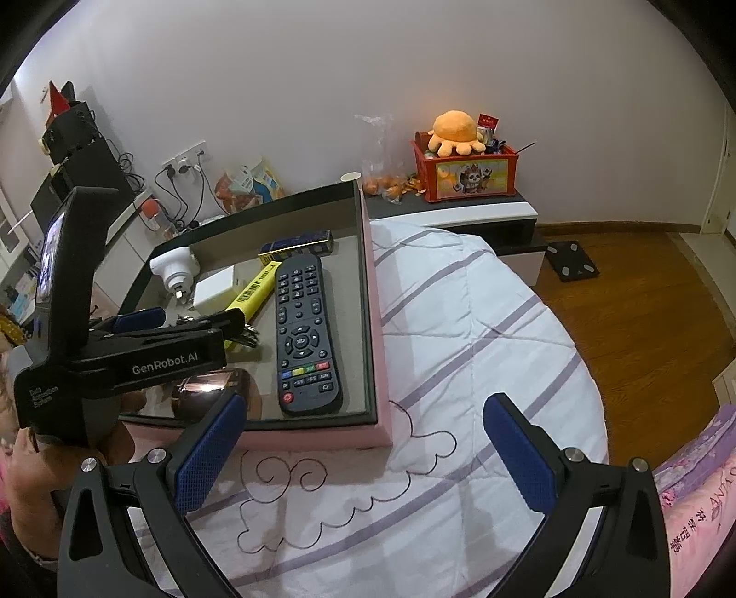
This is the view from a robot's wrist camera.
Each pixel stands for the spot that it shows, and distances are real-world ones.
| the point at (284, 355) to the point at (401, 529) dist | 142 mm |
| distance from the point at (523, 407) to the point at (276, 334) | 184 mm |
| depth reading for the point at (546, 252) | 1144 mm |
